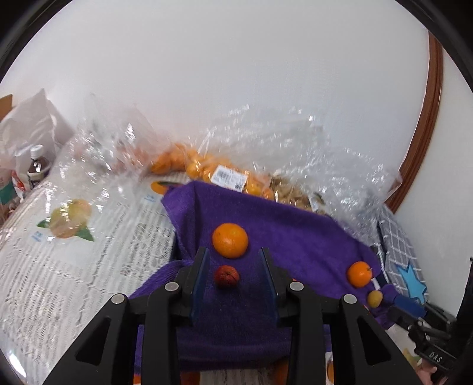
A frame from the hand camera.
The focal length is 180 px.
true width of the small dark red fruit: 2.4 cm.
